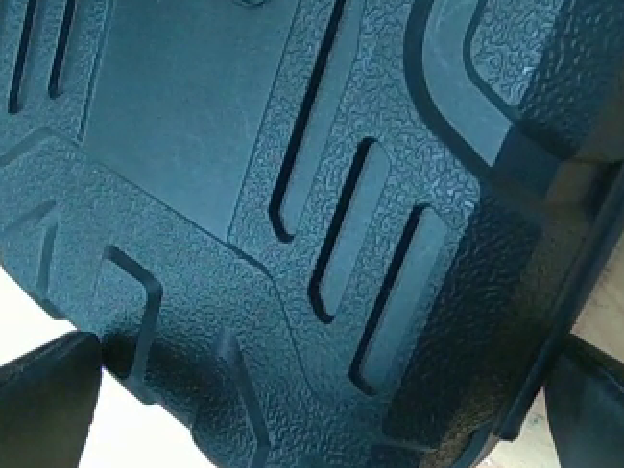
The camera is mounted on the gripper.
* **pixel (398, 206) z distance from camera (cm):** 11.0
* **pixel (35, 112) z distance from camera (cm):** 15.9
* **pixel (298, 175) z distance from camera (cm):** 12.0
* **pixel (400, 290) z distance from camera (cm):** 11.1
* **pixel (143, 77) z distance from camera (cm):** 13.9
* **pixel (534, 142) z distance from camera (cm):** 9.8
